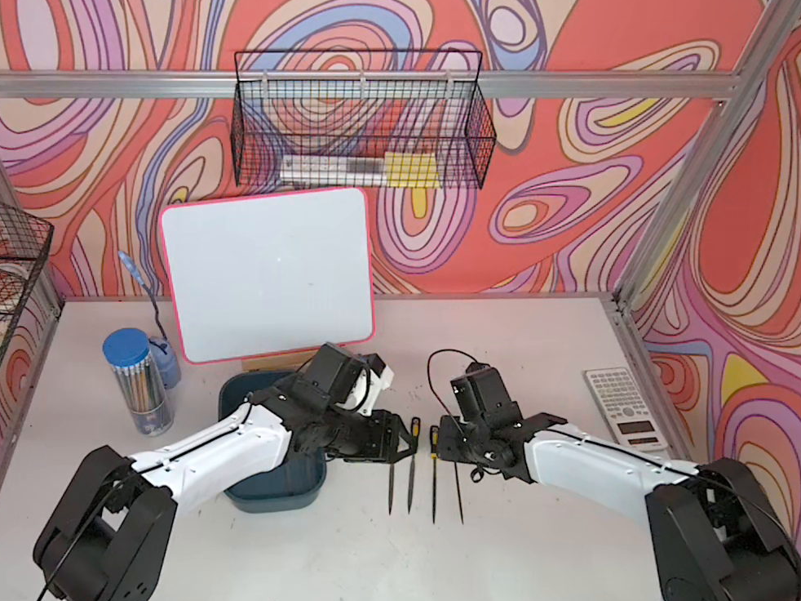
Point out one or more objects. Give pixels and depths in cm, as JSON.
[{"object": "yellow item in basket", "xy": [397, 165], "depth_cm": 92.3}, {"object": "white calculator", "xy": [616, 391], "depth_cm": 106.4}]
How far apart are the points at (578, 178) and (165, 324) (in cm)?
77.3
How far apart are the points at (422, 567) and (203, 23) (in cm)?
85.3
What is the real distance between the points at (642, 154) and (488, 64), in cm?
33.2
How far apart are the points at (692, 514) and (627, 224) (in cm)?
80.8
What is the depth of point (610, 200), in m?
1.097
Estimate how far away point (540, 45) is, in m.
0.894
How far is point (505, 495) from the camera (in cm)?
95.3
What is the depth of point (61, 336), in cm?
118.8
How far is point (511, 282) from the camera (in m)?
1.248
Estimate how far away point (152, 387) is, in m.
0.941
